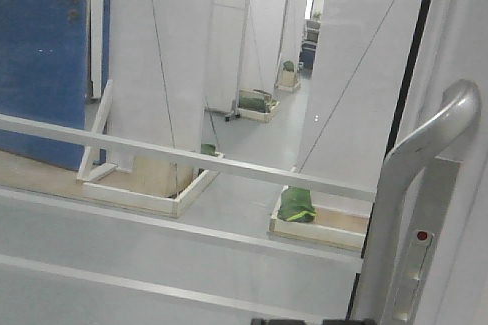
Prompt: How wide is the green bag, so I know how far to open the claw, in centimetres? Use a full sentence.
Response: The real-world width of the green bag is close to 3 cm.

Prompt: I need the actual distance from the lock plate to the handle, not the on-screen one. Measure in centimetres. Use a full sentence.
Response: The vector from the lock plate to the handle has a length of 12 cm.

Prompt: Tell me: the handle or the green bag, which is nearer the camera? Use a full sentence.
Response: Between the handle and the green bag, the one more in the foreground is the handle.

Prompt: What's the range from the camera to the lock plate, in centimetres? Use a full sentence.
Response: The z-distance from the camera to the lock plate is 43 cm.

